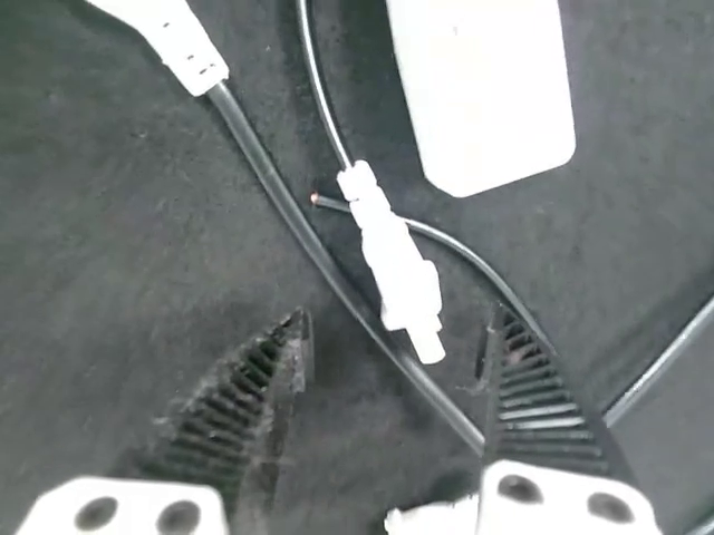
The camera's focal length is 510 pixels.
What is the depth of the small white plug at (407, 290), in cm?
13.3
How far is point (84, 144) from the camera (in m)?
0.115
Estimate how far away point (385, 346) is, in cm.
15.3
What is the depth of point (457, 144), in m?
0.105
